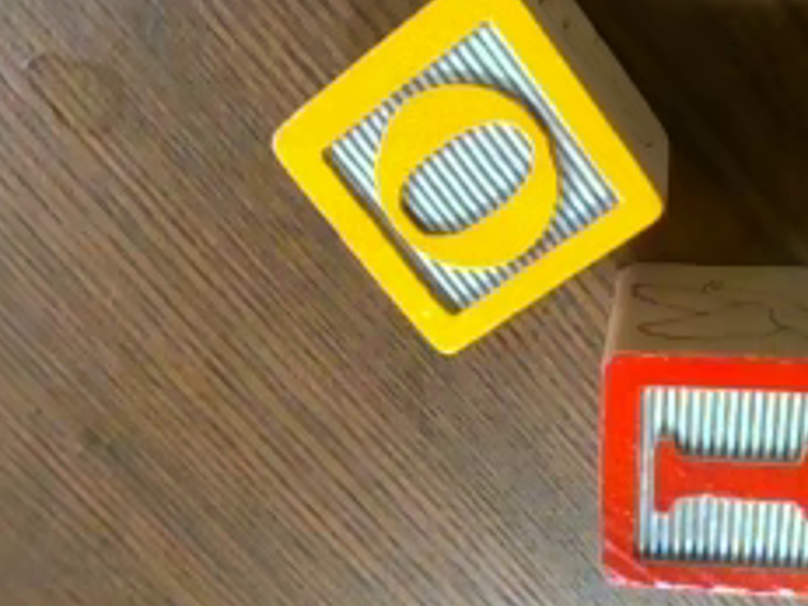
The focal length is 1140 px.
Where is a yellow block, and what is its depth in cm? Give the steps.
Position in the image: (526, 82)
Endpoints: (392, 32), (570, 280)
Apparent size = √((570 - 392)² + (280 - 32)²) = 305 px
Actual size ≈ 3.1 cm
Depth = focal length × actual size / apparent size = 1140 × 3.1 / 305 = 11.6 cm
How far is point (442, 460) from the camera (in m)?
0.166
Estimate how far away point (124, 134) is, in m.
0.153
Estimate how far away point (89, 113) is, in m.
0.153
